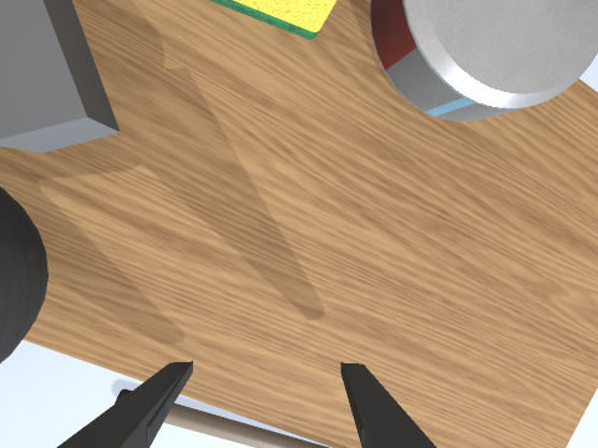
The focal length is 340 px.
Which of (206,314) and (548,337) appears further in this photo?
(548,337)

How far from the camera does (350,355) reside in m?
0.158

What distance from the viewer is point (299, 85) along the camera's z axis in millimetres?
140

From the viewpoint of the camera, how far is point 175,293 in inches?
5.51

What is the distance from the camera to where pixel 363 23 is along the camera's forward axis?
14.2 centimetres

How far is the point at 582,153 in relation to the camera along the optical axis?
0.558 feet

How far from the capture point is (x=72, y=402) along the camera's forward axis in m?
0.137

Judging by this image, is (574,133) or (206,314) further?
(574,133)

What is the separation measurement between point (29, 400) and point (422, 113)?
7.91 inches

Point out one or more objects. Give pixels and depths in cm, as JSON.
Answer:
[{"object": "can", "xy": [486, 51], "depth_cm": 11.6}, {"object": "block", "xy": [24, 71], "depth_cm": 9.5}, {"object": "pen", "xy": [228, 428], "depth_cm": 14.4}]

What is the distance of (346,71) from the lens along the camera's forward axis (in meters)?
0.143

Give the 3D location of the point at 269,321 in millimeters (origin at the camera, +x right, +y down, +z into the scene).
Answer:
(-13, 43, 149)

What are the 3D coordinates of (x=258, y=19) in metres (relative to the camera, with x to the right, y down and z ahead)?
(-0.016, -0.079, 0.132)

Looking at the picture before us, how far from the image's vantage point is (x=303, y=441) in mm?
155

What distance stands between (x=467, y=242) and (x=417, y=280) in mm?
30

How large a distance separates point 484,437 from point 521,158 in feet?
0.468

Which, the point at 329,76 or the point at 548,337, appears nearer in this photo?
the point at 329,76

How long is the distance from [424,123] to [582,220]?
100 millimetres
